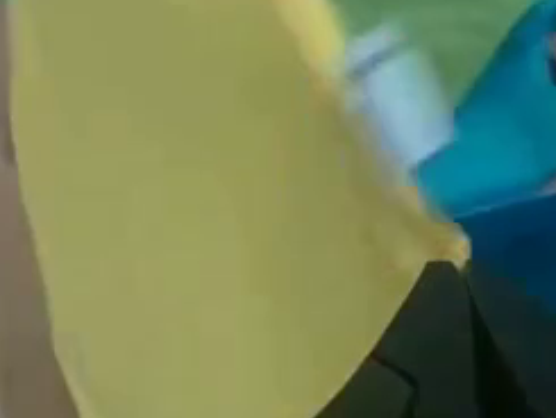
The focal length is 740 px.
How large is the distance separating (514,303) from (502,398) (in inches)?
0.58

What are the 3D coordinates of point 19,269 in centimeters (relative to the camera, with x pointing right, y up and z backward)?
(-13.9, -3.2, -43.0)

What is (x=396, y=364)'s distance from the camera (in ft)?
0.237

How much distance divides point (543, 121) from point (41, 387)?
350 mm

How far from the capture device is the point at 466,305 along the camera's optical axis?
0.283 ft

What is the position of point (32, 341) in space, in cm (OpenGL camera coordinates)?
(-12.6, -6.9, -41.3)

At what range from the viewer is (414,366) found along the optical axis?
0.071 meters

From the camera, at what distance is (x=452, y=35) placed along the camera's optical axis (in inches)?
19.88

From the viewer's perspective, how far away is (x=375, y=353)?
75 mm

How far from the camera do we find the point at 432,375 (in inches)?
2.75

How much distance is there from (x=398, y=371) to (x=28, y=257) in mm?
391

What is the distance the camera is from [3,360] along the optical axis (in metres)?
0.407

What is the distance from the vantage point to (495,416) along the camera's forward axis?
7.9cm
